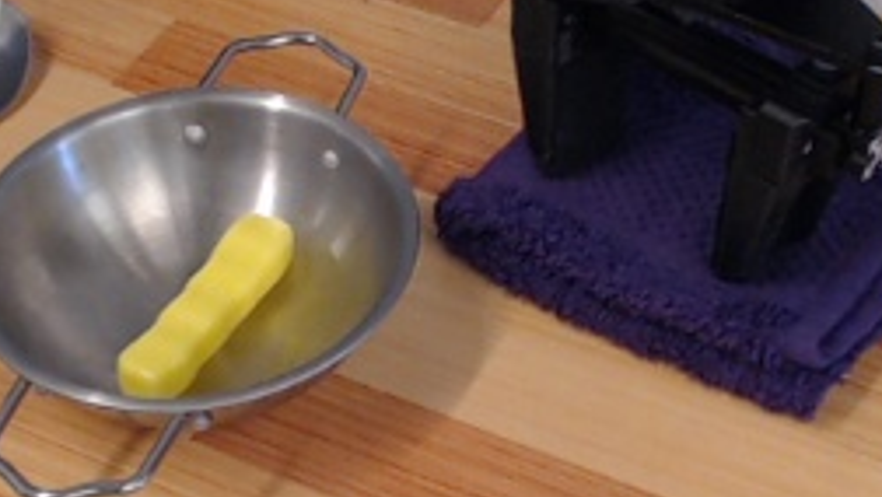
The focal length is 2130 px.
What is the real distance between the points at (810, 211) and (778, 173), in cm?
3.6
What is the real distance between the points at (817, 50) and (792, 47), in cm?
0.6
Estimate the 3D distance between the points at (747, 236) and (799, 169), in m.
0.023
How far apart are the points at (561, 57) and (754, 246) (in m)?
0.061
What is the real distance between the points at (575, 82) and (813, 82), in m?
0.068
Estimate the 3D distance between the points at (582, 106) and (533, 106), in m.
0.012
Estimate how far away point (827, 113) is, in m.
0.436
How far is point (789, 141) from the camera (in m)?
0.433
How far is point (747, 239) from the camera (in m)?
0.456
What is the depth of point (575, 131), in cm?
49.3
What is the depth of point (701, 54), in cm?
45.2
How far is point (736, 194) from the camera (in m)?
0.451
